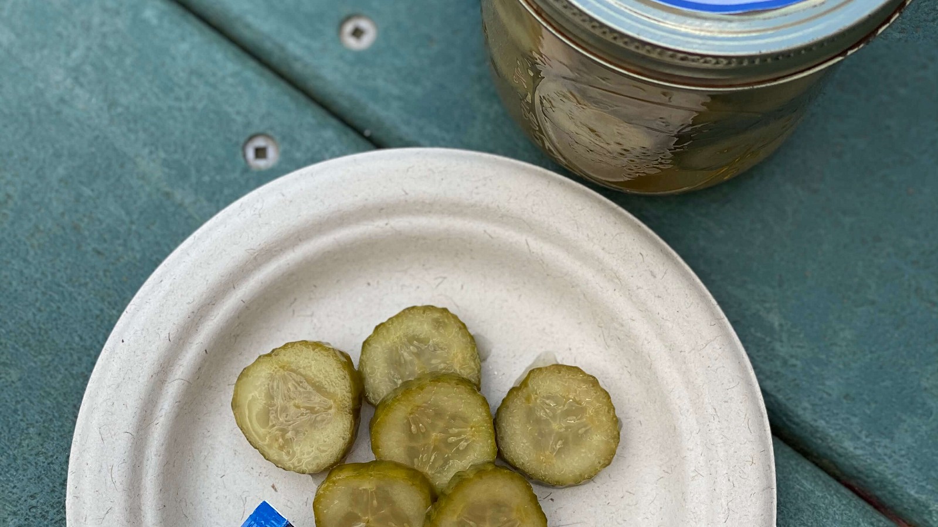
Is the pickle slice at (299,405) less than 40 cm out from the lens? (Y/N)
Y
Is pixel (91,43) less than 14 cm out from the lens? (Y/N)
N
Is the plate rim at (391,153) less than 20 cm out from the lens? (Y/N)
N
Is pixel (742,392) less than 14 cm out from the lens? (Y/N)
N
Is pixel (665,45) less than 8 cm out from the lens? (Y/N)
N
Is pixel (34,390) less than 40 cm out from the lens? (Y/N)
Y
